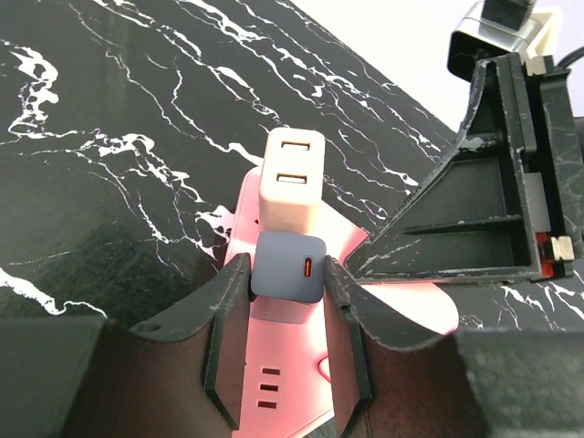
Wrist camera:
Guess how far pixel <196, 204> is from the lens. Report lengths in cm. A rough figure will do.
It's 21 cm away.
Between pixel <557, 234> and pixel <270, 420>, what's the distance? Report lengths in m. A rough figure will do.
Best guess: 0.14 m.
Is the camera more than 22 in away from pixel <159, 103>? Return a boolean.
False
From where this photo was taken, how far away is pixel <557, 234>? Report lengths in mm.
Somewhere near 147 mm.
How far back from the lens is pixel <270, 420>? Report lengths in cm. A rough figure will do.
14 cm from the camera.
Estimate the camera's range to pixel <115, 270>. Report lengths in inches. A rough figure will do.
Close to 7 in.
